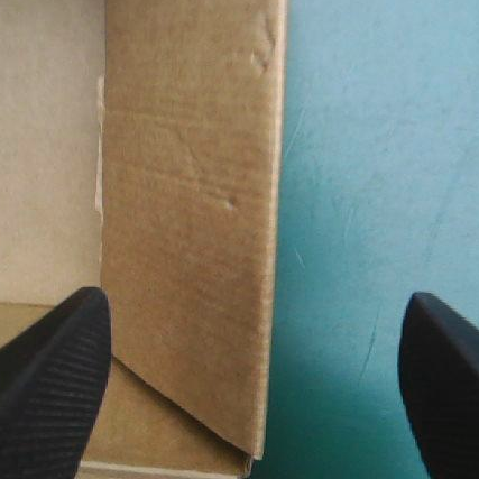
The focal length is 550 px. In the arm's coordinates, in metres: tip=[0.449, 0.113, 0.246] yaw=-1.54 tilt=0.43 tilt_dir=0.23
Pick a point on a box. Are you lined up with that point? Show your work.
Box: pixel (88, 89)
Where the gripper would land: (265, 301)
Error right in the picture ≈ -0.098 m
Error up in the picture ≈ 0.087 m
Picture right, in the arm's axes = (cos(yaw), sin(yaw)) = (cos(-1.54), sin(-1.54)) = (0.031, -1.000)
Picture up, in the arm's axes = (-sin(yaw), cos(yaw)) = (1.000, 0.031)
Move = error right × picture right + error up × picture up = -0.098 × (0.031, -1.000) + 0.087 × (1.000, 0.031) = (0.084, 0.101) m
Goal = tip + move = (0.449, 0.113) + (0.084, 0.101) = (0.533, 0.214) m
Length of the move = √(0.084² + 0.101²) = 0.131 m
Lined up (within 0.02 m)? 0.131 ≥ 0.02, so no
